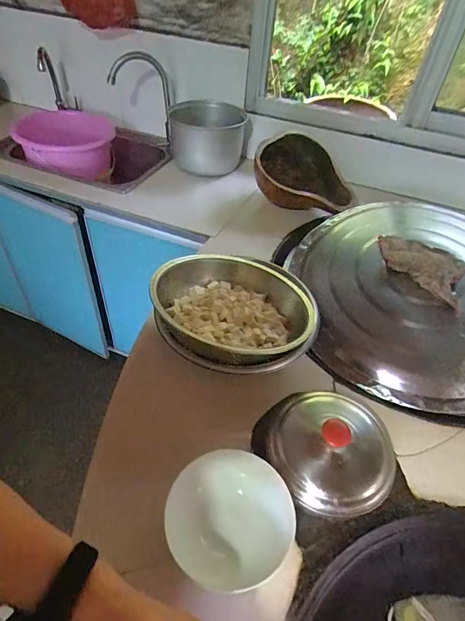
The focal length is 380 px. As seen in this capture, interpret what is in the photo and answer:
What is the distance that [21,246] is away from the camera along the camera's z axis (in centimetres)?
137.6

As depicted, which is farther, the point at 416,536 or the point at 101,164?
the point at 101,164

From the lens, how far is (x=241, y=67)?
1214 millimetres

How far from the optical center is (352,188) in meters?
1.099

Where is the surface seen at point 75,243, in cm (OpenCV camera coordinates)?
(-52.7, -22.3, 126.2)

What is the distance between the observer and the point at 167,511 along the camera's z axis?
17.47 inches

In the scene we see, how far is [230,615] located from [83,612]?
8.24 inches

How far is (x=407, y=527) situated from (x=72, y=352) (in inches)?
56.84

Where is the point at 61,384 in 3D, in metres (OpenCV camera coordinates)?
(-0.693, 0.300, 1.519)

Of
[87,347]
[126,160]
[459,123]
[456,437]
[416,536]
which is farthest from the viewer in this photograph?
[87,347]

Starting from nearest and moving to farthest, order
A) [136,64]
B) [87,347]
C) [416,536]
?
[416,536]
[136,64]
[87,347]

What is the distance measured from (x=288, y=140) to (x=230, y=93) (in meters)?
0.528

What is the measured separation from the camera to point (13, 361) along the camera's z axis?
152.0 centimetres

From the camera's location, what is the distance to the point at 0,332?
1.557 m

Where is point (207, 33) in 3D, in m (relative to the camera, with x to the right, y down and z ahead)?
(-0.074, -0.813, 1.103)

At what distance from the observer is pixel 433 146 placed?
1.056m

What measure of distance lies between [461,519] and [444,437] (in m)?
0.119

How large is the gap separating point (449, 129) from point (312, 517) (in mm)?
1035

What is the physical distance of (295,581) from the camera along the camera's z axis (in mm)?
448

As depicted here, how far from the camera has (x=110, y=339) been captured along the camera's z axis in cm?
160.3

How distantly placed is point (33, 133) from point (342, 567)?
4.398 ft

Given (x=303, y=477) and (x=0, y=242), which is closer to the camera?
(x=303, y=477)

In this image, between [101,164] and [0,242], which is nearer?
[101,164]
